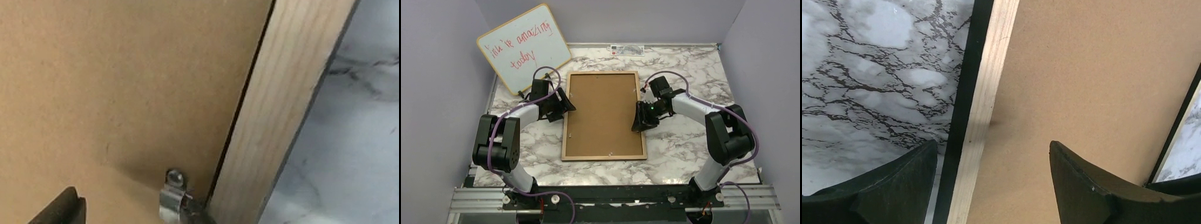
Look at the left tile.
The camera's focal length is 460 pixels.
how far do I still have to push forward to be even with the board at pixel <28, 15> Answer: Roughly 0.047 meters.
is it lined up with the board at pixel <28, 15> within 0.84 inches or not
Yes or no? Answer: no
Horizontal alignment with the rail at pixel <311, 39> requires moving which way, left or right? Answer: I'm going with right.
